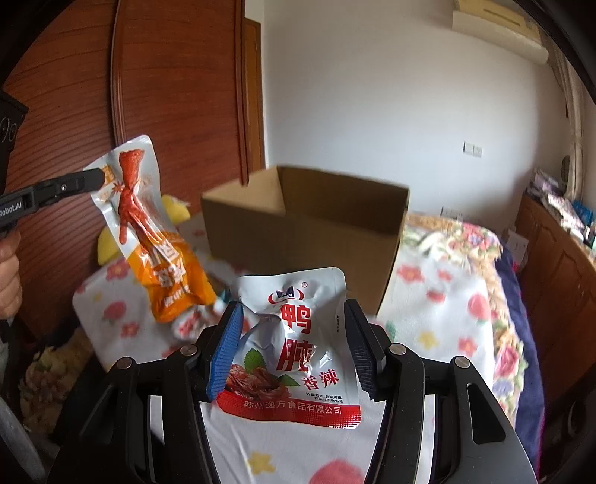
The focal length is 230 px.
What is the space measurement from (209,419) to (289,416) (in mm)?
152

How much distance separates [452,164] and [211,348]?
2032 mm

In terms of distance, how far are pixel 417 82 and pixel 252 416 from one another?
6.713ft

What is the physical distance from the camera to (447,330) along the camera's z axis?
0.250 meters

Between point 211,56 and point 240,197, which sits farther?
point 211,56

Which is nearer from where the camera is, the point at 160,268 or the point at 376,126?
the point at 160,268

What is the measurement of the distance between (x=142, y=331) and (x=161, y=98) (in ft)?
2.851

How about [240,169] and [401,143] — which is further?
[401,143]

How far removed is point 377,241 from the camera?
0.232 meters

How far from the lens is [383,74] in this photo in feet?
4.401

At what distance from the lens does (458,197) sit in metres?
1.536

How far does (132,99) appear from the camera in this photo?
549 millimetres

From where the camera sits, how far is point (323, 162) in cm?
203.0

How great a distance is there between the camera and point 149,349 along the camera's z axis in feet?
0.752

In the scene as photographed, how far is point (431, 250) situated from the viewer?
33.93 inches

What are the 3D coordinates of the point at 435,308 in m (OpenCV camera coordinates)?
(0.215, 0.092, 0.287)

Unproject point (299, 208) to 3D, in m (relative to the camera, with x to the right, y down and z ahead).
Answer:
(0.018, -0.089, 0.534)

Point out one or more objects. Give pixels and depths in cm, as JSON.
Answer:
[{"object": "orange-and-silver foil snack pouch", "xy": [149, 231], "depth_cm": 16.1}, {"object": "white floral-print sheet", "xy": [439, 309], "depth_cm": 28.5}]
